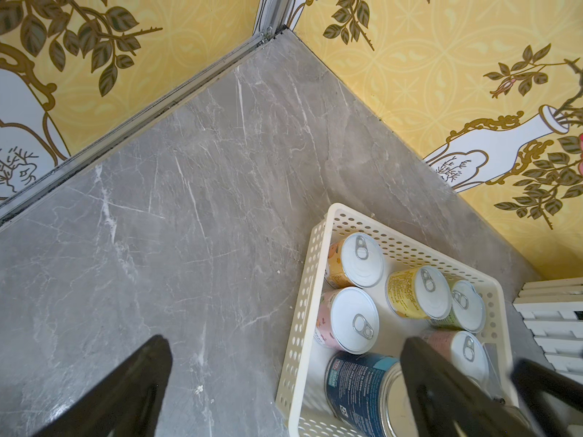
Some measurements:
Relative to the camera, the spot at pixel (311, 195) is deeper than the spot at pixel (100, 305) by 16.2 centimeters.
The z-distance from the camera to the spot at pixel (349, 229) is 39.1 centimeters.
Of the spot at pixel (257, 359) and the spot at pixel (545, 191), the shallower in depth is the spot at pixel (257, 359).
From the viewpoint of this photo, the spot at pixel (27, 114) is 25.3 centimeters away.
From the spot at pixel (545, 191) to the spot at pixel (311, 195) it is 51.1 centimeters.
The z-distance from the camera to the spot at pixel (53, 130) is 29.1 centimeters.
